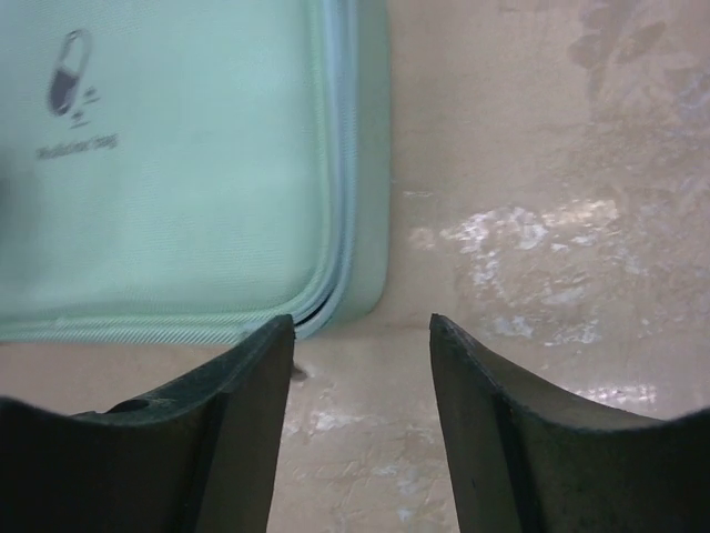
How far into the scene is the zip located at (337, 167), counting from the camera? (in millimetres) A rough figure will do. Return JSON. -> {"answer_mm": 179}
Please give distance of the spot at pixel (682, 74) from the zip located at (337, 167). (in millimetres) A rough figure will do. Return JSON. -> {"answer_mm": 198}
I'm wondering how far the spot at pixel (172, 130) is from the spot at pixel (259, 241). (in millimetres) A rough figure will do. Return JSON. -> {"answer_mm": 65}
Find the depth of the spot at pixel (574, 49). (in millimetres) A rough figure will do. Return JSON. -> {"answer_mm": 243}
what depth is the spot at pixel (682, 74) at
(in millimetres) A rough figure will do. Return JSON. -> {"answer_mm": 230}
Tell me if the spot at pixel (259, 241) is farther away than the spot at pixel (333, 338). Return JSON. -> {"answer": false}
